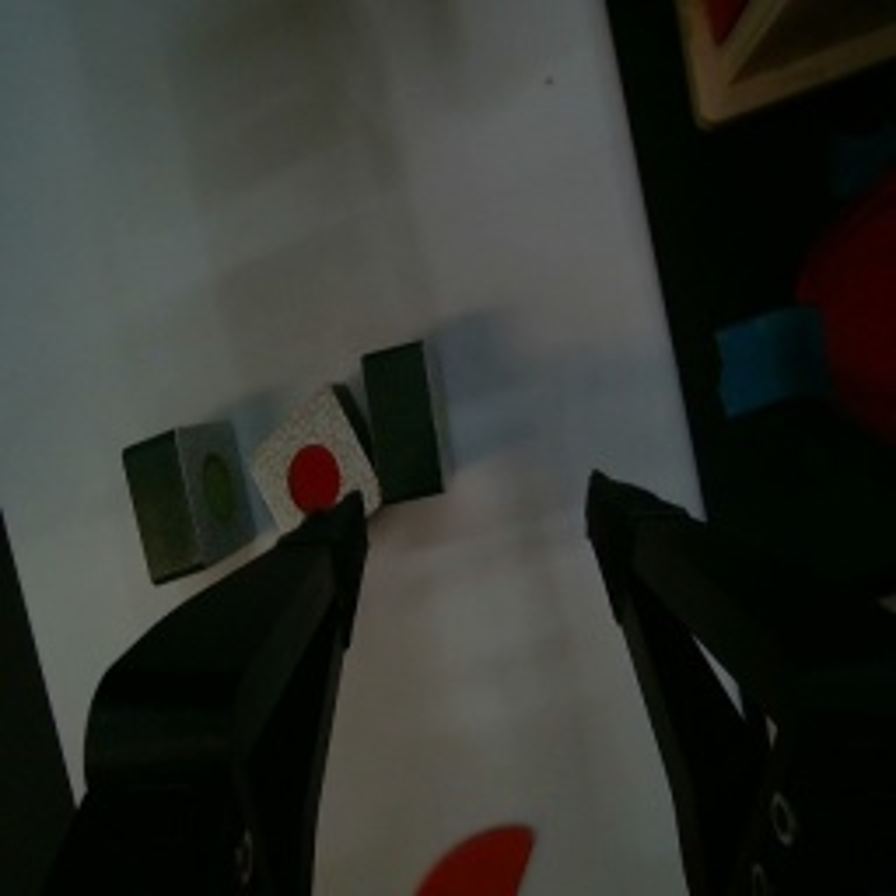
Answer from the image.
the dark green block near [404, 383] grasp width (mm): 22
